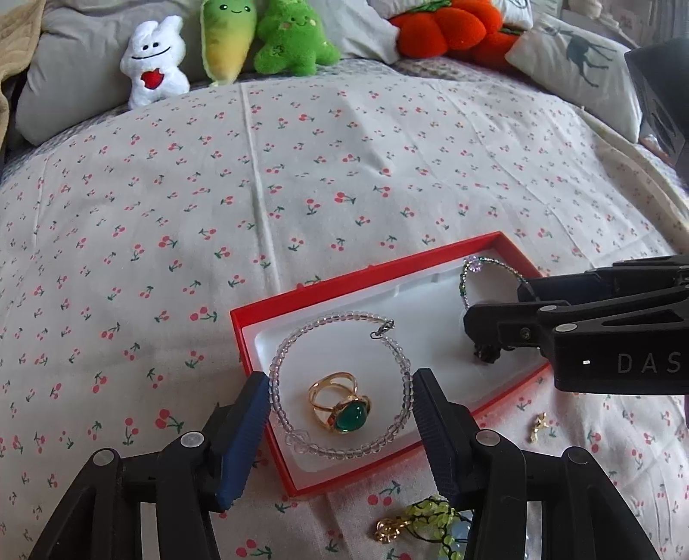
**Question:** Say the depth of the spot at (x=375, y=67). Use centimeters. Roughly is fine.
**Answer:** Measured from the camera, the spot at (x=375, y=67) is 56 centimeters away.

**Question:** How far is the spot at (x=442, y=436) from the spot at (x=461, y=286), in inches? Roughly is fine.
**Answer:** A straight line from the spot at (x=442, y=436) to the spot at (x=461, y=286) would be 5 inches long.

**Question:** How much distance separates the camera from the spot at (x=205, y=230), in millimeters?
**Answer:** The estimated depth of the spot at (x=205, y=230) from the camera is 248 millimeters.

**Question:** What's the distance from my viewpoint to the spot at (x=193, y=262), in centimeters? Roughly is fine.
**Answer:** Seen from the camera, the spot at (x=193, y=262) lies at a depth of 23 centimeters.

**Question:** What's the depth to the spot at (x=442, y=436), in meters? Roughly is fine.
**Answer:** The spot at (x=442, y=436) appears at a camera distance of 0.08 meters.

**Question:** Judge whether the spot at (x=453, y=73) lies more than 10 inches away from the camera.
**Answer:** yep

